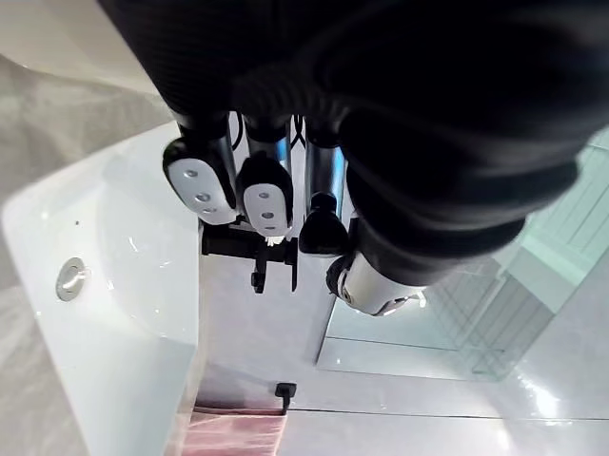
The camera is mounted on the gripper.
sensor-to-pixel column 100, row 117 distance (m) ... 0.216
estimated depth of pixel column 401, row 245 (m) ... 0.061
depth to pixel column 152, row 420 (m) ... 0.403
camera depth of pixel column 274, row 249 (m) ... 0.499
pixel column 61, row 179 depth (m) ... 0.289
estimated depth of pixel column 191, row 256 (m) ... 0.468
